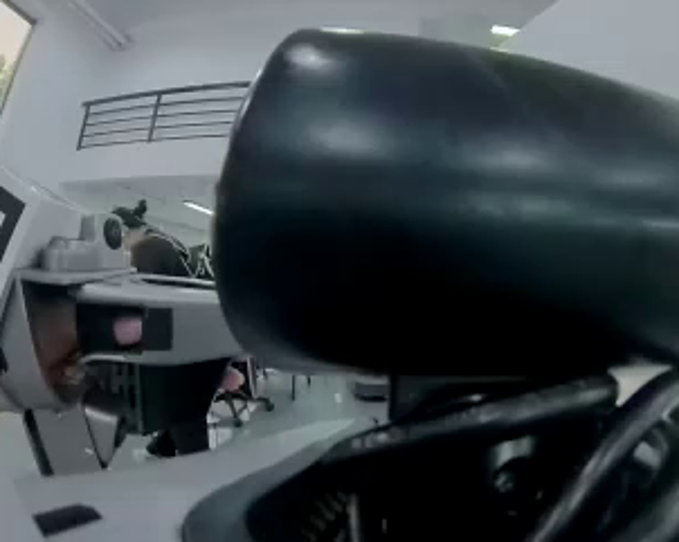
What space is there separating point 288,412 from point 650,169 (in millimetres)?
3014

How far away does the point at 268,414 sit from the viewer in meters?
2.717

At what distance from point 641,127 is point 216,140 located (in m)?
5.039

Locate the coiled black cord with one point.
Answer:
(563, 529)

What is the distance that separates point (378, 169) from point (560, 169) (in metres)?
0.036

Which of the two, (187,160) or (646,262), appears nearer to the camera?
(646,262)

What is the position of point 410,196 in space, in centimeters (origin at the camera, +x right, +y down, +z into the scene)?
(1.2, -1.4, 6.0)

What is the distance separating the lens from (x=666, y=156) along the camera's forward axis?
5.0 centimetres

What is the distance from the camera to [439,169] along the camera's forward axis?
5.9cm

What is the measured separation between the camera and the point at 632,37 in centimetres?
81.2

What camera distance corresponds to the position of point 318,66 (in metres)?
0.069

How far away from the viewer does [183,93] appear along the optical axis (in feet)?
14.837

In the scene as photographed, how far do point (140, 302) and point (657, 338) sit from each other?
7.20 inches

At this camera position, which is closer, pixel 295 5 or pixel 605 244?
pixel 605 244

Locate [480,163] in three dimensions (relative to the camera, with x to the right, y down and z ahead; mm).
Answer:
(25, -21, 58)

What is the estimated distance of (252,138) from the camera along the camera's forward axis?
0.067m

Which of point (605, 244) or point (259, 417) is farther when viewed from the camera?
point (259, 417)

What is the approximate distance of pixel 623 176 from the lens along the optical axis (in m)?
0.051
